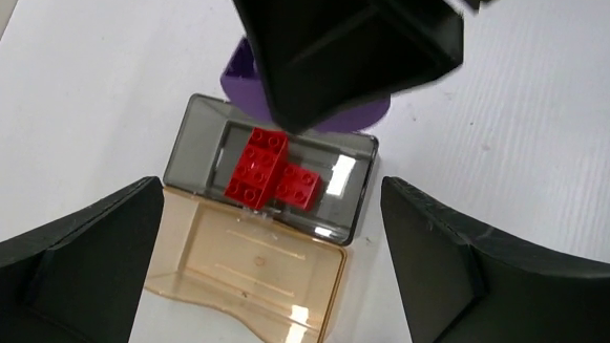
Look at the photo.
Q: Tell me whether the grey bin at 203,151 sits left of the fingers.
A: Yes
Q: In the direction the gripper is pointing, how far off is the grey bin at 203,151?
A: 144 mm
